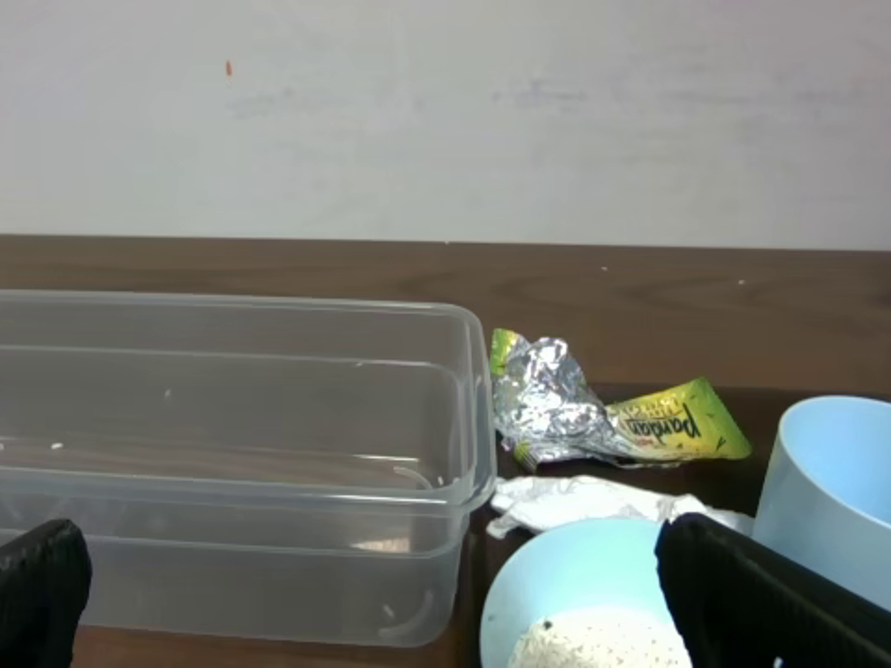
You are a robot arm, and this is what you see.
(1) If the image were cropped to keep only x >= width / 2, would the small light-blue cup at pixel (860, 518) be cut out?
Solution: No
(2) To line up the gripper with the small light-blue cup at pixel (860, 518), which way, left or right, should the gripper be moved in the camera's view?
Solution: Right
